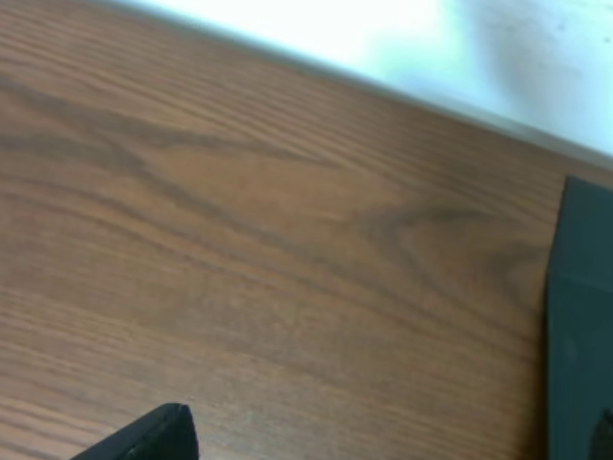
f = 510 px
[INFO] depth reading for the spot at (63, 73): 40.3 centimetres
[INFO] the spot at (579, 65) camera depth: 31.9 centimetres
[INFO] the spot at (522, 177) depth estimate: 36.8 centimetres
[INFO] depth reading for the spot at (407, 109): 38.7 centimetres
[INFO] distance from camera to the spot at (322, 408): 32.9 centimetres
[INFO] estimated depth of the spot at (358, 27): 37.0 centimetres
[INFO] camera-to-spot at (341, 437) distance: 32.4 centimetres
